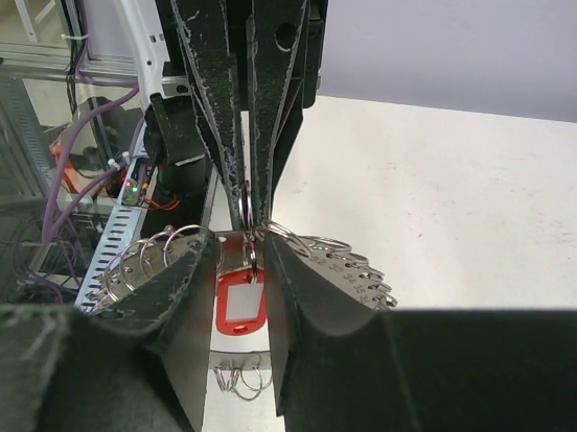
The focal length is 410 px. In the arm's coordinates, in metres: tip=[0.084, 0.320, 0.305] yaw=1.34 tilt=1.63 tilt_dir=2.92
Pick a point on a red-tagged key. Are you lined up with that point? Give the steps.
Red-tagged key: at (240, 297)
Where the gripper would land if lowered straight down: (239, 245)
Offset right in the picture ≈ 0.001 m
Offset up in the picture ≈ -0.010 m
Picture right, in the arm's axes = (cos(yaw), sin(yaw)) = (cos(1.34), sin(1.34)) = (0.229, 0.973)
Picture up, in the arm's axes = (-sin(yaw), cos(yaw)) = (-0.973, 0.229)
Move = offset right · picture right + offset up · picture up = 0.001 · (0.229, 0.973) + (-0.010) · (-0.973, 0.229) = (0.010, -0.001) m
Goal = tip + move = (0.084, 0.320) + (0.010, -0.001) = (0.094, 0.319) m
Distance to move = √(0.010² + (-0.001)²) = 0.010 m
Lined up (within 0.02 m)? 0.010 < 0.02, so yes
